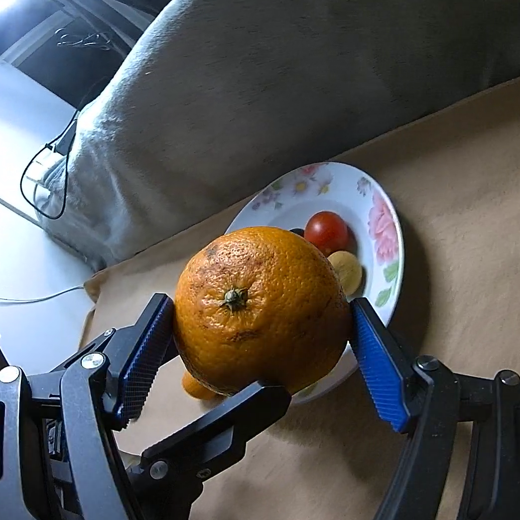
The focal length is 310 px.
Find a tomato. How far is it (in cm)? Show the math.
Location: (325, 231)
Edges: (311, 217), (346, 247)
Apparent size = √((346 − 311)² + (247 − 217)²) = 46 px
True size ≈ 3.1 cm
Distance from the camera = focal length × true size ÷ apparent size = 310 × 3.1 ÷ 46 = 20.9 cm
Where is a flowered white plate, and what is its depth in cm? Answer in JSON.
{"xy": [342, 189], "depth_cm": 20.7}
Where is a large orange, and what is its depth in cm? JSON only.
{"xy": [261, 308], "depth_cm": 9.4}
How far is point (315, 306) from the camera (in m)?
0.10
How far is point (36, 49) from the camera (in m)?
0.63
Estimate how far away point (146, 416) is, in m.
0.28
